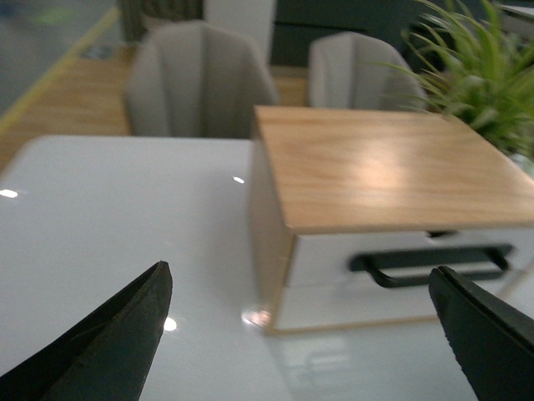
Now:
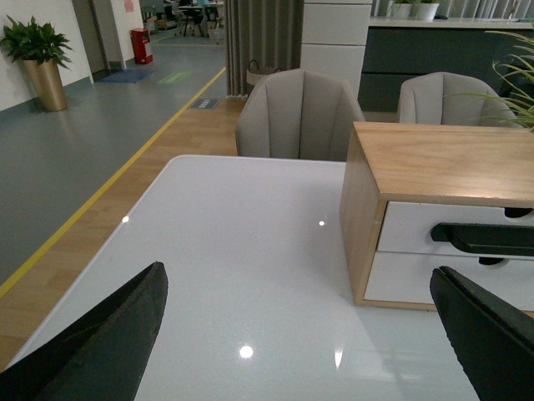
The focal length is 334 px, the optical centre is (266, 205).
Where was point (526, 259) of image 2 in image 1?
hidden
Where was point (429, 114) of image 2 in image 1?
[340, 82]
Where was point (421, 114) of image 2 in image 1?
[333, 82]
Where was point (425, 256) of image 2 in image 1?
[341, 285]
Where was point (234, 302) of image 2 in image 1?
hidden
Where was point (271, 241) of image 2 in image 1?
[166, 254]
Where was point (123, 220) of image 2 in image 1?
out of view
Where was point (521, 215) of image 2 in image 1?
[444, 235]
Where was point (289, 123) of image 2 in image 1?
[189, 88]
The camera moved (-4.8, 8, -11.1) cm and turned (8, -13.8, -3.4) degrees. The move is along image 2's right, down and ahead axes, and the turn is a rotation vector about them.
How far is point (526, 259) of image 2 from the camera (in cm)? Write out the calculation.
In image 1: hidden, so can't triangulate
Estimated depth ≈ 43.5 cm
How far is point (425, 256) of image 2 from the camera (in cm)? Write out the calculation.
In image 1: (341, 285)
Lens distortion: small
Corrected for the turn = (341, 285) rotated by (-8, 13.8, 3.4) degrees = (431, 354)
Parallax in y = 354 - 256 = 98 px
Pixels from centre = 354 - 205 = 149 px
Depth = (focal length × move down - pixels from centre × move ahead) / parallax = (334 × 8 - 149 × (-11.1)) / 98 = (2672 - (-1653.9)) / 98 = 4325.9 / 98 = 44.1 cm
